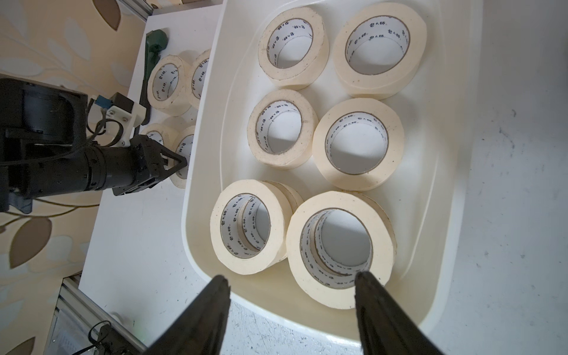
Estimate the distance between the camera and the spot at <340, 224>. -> 11.6 inches
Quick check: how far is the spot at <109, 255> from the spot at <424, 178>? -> 26.4 inches
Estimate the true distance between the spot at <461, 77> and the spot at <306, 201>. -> 7.7 inches
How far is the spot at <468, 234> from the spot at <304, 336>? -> 10.0 inches
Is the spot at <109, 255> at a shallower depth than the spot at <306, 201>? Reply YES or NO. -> NO
